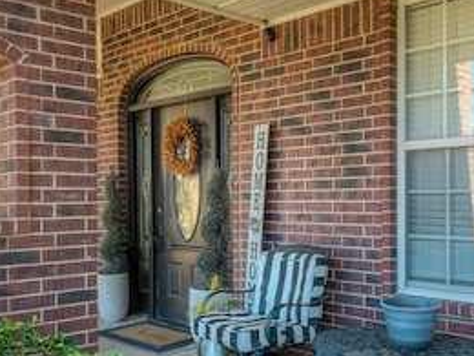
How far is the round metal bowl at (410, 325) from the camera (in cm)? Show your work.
Edge pixels: (380, 305), (440, 305)
True span: about 31.5 cm
Span in pixels = 440 - 380 = 60 px
Focal length: about 590 px
Depth = focal length * true span / span in pixels = 590 * 31.5 / 60 = 309.8 cm
